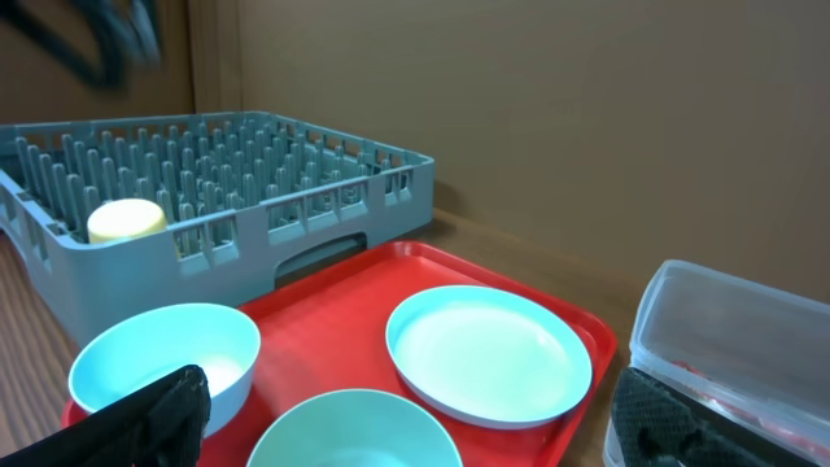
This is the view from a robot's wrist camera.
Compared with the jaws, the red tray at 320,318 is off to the left.
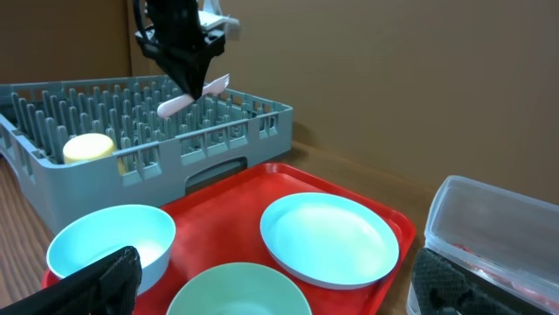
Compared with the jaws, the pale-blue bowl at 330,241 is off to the right.
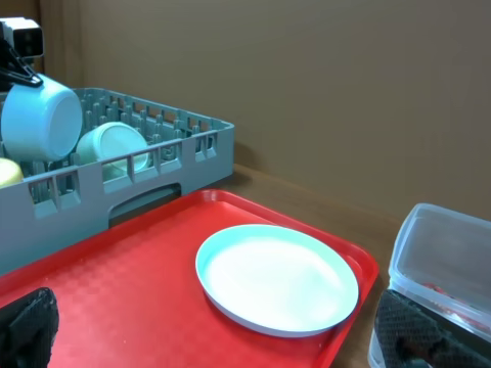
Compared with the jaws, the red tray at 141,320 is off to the left.
